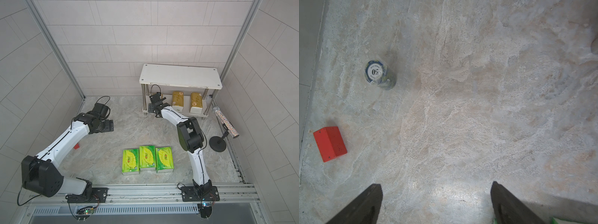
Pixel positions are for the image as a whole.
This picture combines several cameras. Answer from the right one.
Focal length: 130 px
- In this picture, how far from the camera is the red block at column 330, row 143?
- 8.3 inches
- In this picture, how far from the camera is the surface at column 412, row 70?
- 9.7 inches
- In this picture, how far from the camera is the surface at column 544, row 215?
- 9.4 inches
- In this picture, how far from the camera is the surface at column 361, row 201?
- 2.6 inches
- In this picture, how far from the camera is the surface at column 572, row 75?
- 9.8 inches
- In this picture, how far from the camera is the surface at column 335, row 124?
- 9.5 inches
